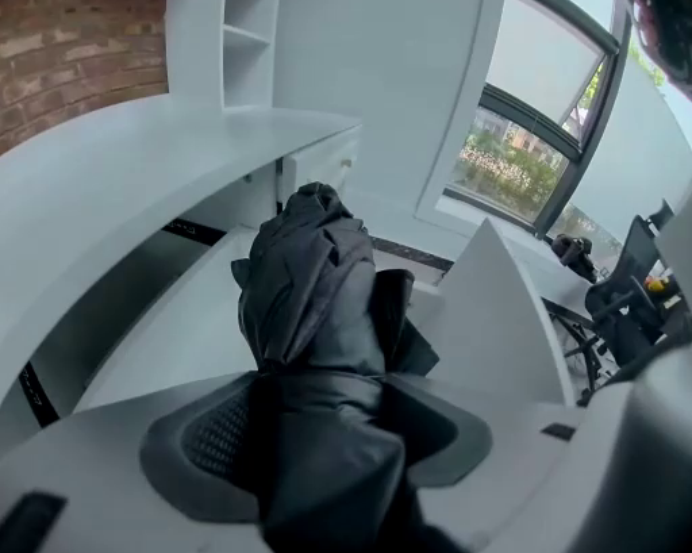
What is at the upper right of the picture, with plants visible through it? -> It is a window with a dark frame.
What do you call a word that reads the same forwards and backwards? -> A word that reads the same in both directions is called a palindrome.
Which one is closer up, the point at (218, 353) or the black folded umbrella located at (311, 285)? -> black folded umbrella located at (311, 285)
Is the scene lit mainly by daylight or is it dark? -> Mainly by daylight
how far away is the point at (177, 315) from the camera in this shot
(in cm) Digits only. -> 18.3
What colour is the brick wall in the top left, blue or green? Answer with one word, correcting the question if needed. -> Reddish-brown
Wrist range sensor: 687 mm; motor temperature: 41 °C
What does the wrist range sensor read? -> 687 mm
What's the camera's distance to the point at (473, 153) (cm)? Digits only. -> 116.8
